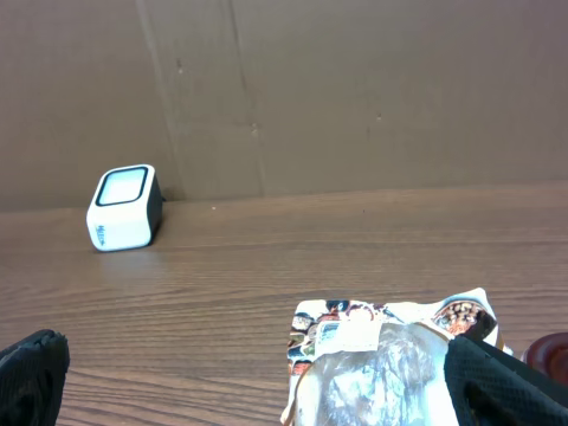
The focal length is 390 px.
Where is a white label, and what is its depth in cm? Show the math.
Pixel: (344, 336)
Opposite edges: (316, 338), (378, 338)
Apparent size = 378 − 316 = 62 px
Physical size ≈ 4.5 cm
Distance from the camera = focal length × physical size / apparent size = 390 × 4.5 / 62 = 28.3 cm
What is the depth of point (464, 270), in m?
0.40
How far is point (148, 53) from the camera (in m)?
0.59
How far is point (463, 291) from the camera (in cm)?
37.5
